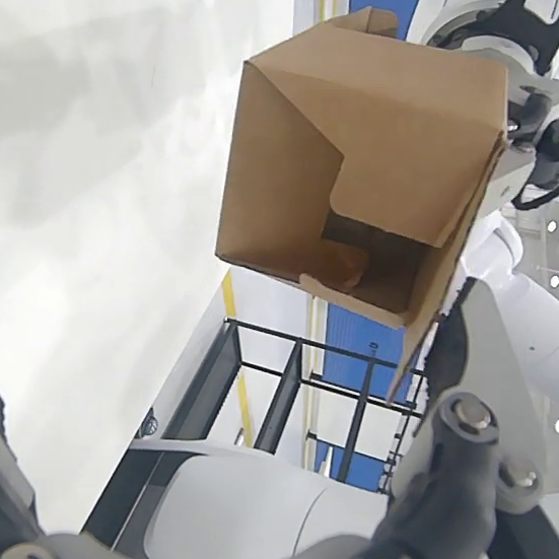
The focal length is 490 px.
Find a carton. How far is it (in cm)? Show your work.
Location: (364, 153)
Edges: (234, 119), (475, 217)
Span in the image = sqrt((475 - 234)^2 + (217 - 119)^2) = 260 px
Physical span: about 8.3 cm
Distance from the camera = focal length * physical span / span in the image = 490 * 8.3 / 260 = 15.6 cm
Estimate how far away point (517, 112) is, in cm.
20.4
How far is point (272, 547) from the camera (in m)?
0.509
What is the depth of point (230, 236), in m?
0.197
